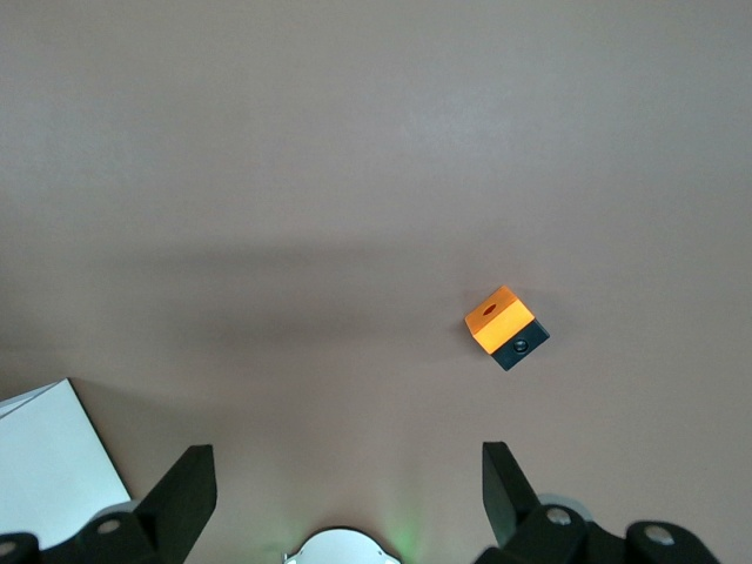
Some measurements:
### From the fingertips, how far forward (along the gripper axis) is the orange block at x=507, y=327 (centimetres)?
Roughly 38.2 centimetres.

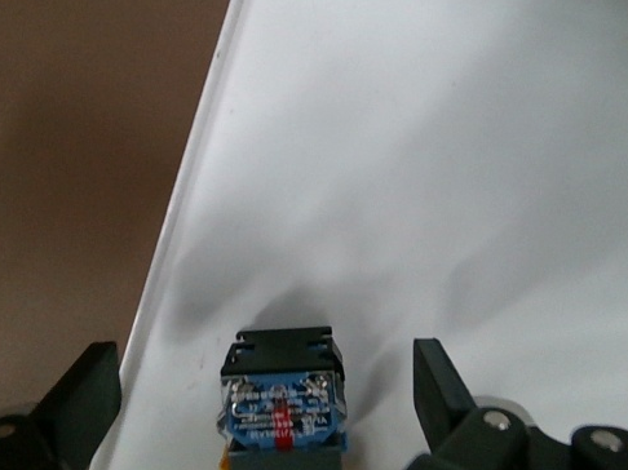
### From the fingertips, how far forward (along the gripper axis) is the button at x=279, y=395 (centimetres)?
Roughly 3.9 centimetres.

